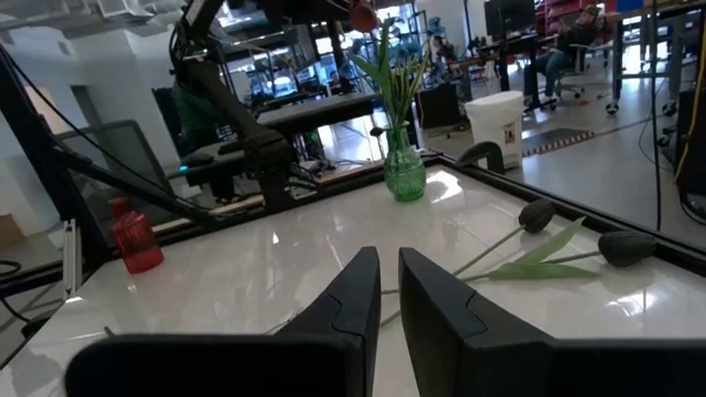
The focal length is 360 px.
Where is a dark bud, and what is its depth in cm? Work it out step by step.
Position in the image: (626, 247)
Edge pixels: (627, 232), (627, 266)
Span in the image = 266 - 232 = 34 px
True span: about 3.4 cm
Depth = focal length * true span / span in the image = 360 * 3.4 / 34 = 36.0 cm
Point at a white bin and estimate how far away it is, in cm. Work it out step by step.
Position in the image: (493, 111)
Edge pixels: (472, 130), (521, 130)
Span in the image = 521 - 472 = 49 px
True span: about 40.4 cm
Depth = focal length * true span / span in the image = 360 * 40.4 / 49 = 296.8 cm
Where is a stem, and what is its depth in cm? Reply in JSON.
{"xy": [519, 229], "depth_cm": 45.8}
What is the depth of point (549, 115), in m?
4.492
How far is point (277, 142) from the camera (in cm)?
72.3
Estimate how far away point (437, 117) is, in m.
5.206
